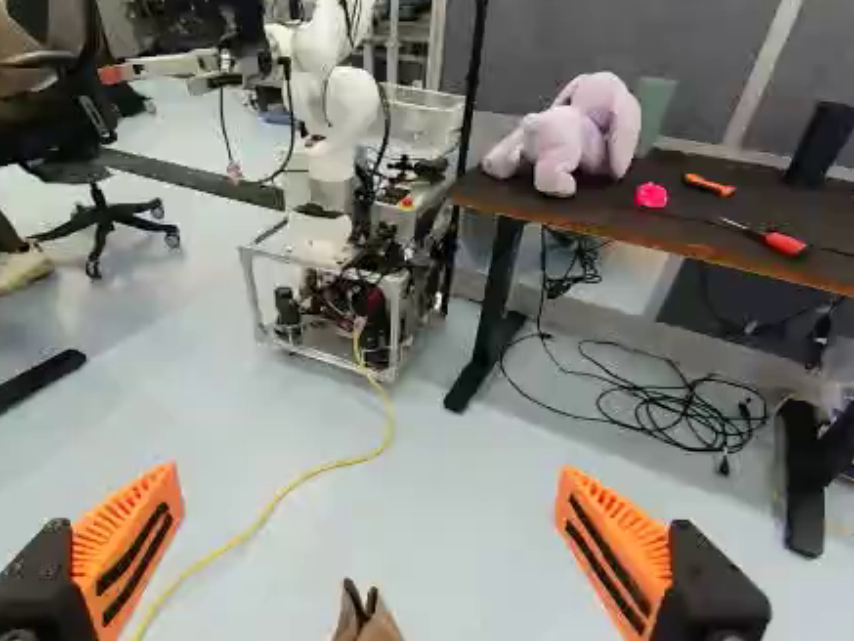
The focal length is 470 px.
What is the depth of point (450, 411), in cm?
140.0
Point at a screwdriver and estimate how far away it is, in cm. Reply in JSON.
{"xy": [778, 243], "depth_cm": 80.0}
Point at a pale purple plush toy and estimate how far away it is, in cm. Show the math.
Pixel: (589, 128)
Endpoints: (534, 177), (636, 98)
Size in the image = sqrt((636 - 534)**2 + (177 - 98)**2) = 129 px
Real size ~ 26.9 cm
Distance = focal length * real size / size in the image = 470 * 26.9 / 129 = 98.0 cm
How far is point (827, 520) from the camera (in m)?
1.121
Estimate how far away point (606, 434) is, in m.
1.334
